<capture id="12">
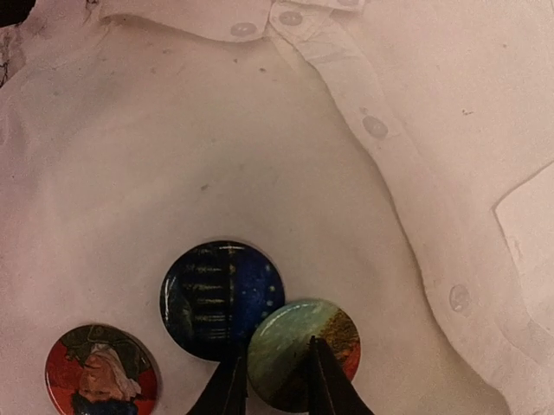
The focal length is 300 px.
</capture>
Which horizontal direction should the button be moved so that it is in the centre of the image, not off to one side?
right
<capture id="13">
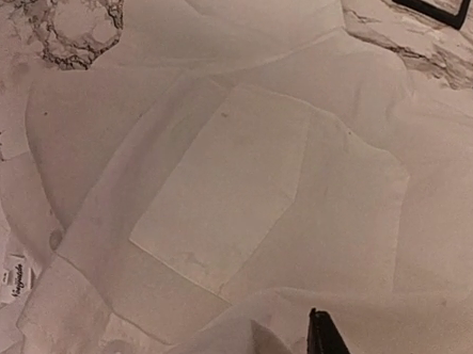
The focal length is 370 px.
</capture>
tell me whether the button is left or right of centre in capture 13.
left
